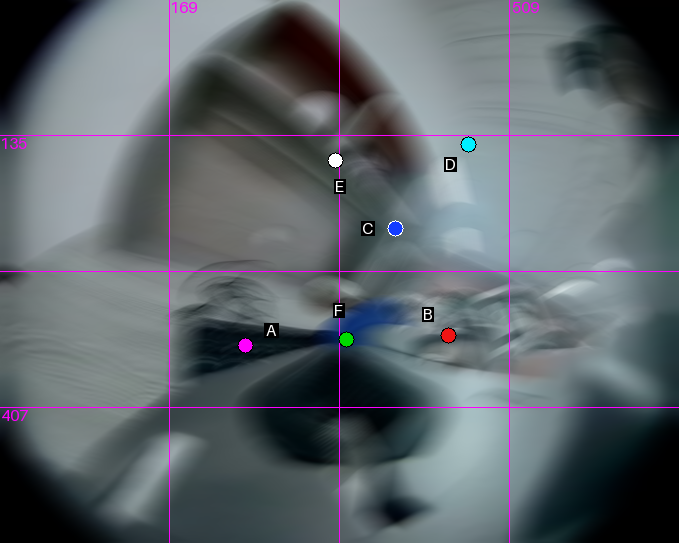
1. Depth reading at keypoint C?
roughly 51.3cm
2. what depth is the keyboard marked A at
roughly 14.6cm
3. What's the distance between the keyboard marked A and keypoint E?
roughly 37.3cm
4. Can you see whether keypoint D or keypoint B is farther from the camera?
keypoint D
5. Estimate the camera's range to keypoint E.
roughly 31.3cm
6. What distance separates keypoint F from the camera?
roughly 18.2cm
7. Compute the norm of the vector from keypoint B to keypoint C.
roughly 43.6cm
